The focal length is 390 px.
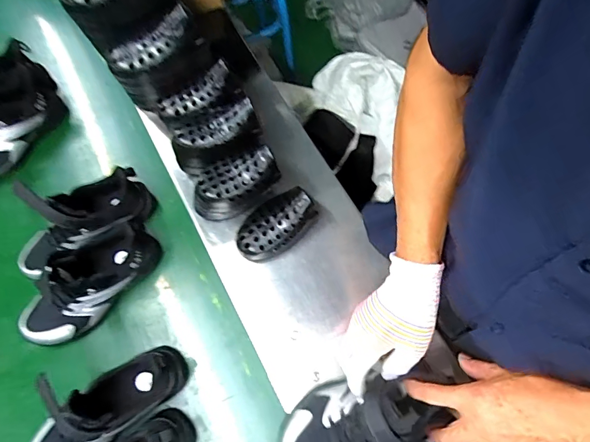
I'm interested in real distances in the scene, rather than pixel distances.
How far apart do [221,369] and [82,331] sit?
208mm

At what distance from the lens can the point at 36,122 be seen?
66.3 cm

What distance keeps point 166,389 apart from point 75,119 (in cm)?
53.8

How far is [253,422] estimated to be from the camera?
0.54 metres

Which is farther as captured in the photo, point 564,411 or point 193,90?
point 193,90

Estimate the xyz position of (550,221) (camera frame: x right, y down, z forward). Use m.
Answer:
(0.160, 0.001, 0.253)

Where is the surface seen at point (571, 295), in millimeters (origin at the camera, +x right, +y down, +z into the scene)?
(192, 52, 281)

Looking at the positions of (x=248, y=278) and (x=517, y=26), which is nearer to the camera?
(x=517, y=26)

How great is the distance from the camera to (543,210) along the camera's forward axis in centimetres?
25.2

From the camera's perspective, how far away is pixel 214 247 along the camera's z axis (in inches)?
24.10

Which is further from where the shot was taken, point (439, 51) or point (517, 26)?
point (439, 51)

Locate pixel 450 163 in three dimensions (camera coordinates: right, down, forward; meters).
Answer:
(0.150, -0.055, 0.386)

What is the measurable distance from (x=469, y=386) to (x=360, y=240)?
0.25 metres

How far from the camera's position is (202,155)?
22.47 inches

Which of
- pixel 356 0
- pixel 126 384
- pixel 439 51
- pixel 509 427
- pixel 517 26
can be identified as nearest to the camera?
pixel 517 26

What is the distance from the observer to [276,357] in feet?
1.78

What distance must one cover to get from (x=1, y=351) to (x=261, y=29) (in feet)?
3.13

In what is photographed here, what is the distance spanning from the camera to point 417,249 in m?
0.42

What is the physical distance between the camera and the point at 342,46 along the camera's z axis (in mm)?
1620

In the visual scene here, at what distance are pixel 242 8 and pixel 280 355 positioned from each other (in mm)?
898

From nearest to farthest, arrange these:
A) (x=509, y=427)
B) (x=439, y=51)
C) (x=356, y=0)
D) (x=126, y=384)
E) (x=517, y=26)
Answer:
(x=517, y=26)
(x=439, y=51)
(x=509, y=427)
(x=126, y=384)
(x=356, y=0)

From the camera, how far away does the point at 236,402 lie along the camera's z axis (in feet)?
1.80

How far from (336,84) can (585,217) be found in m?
0.99
